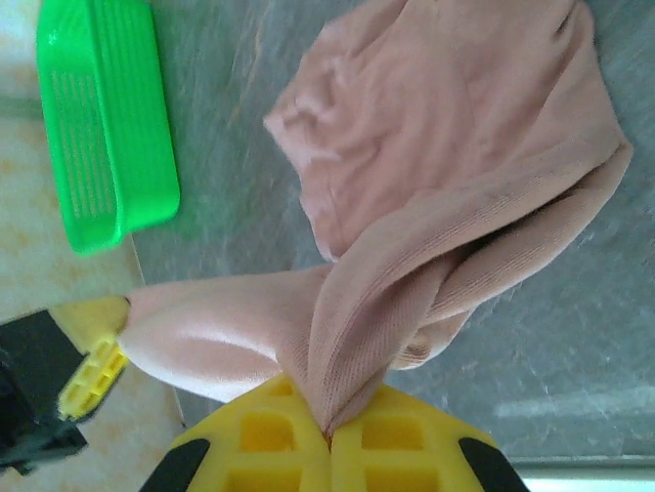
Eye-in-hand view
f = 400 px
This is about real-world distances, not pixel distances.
Point (346, 401) and point (342, 182) are 27.4 cm apart.
In the real scene, point (74, 473) and point (71, 306) are separated by 55.4 cm, point to point.
Of point (346, 401) and point (135, 140), the one farther from the camera is point (135, 140).
Point (323, 32) appears at a camera distance of 34.8 cm.
Point (135, 140) and point (224, 231) are 15.9 cm apart.
For point (224, 231) versus point (74, 473), closer to the camera is point (224, 231).
Of point (342, 182) and point (71, 306), the one farther from the camera is point (342, 182).
